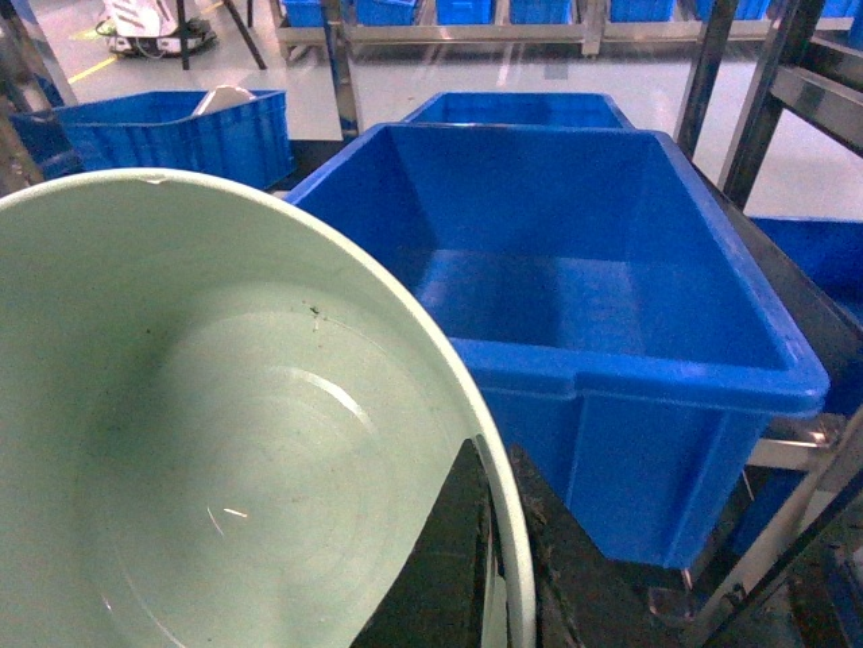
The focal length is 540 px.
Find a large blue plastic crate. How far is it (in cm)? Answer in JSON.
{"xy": [541, 108], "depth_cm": 102.7}
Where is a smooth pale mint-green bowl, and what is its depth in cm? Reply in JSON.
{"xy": [237, 415], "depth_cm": 11.7}
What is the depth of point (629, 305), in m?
0.630
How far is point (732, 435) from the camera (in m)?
0.280
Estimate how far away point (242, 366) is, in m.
0.115
